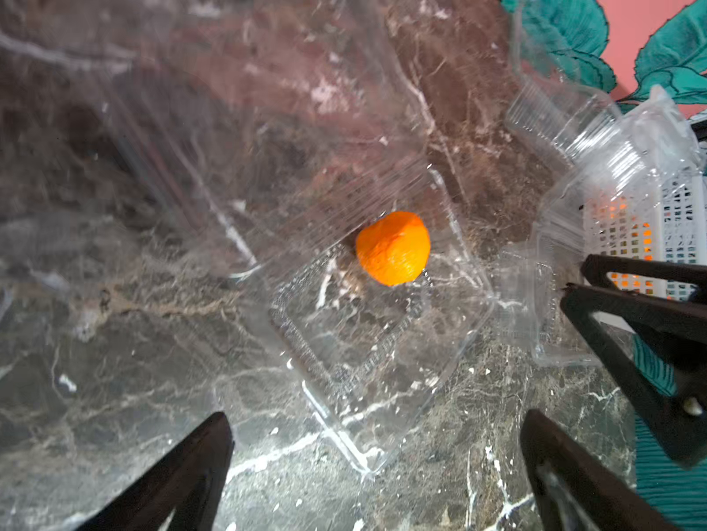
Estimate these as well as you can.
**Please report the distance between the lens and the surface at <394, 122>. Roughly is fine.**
Around 278 mm

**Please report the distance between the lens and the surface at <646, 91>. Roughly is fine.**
Around 515 mm

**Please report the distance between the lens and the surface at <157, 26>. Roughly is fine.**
Around 188 mm

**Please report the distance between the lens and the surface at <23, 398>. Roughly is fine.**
Around 156 mm

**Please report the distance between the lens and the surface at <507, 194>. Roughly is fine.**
Around 366 mm

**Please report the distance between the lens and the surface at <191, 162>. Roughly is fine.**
Around 194 mm

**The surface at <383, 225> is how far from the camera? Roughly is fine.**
Around 223 mm

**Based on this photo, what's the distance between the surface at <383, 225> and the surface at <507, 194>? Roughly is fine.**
Around 233 mm

